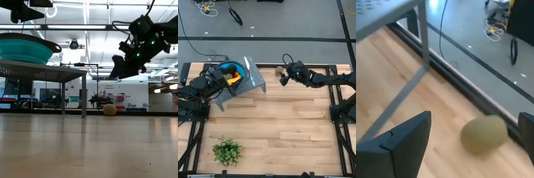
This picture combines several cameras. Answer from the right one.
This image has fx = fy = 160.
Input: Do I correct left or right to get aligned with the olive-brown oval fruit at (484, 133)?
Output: Right.
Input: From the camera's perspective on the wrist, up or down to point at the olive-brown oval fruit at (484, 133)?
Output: Down.
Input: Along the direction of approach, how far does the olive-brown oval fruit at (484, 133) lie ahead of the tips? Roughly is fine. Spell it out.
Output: Ten centimetres.
